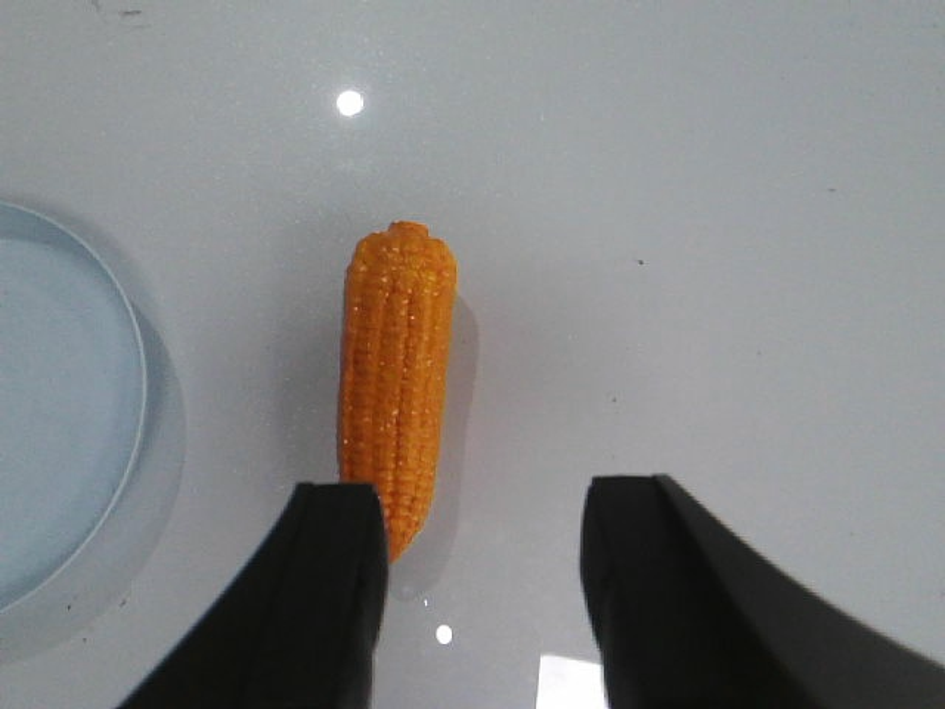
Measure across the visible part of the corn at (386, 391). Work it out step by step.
Actual span ≈ 4.4 cm
Endpoints: (341, 389), (447, 394)
Span in pixels = sqrt((447 - 341)^2 + (394 - 389)^2) = 106 px
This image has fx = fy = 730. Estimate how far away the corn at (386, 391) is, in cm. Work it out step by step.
Depth = focal length * actual span / span in pixels = 730 * 4.4 / 106 = 30.3 cm
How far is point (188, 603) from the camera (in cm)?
31.2
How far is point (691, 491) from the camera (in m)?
0.315
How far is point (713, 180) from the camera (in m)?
0.342
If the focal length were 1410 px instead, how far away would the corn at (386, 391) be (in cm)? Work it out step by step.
Depth = focal length * actual span / span in pixels = 1410 * 4.4 / 106 = 58.5 cm
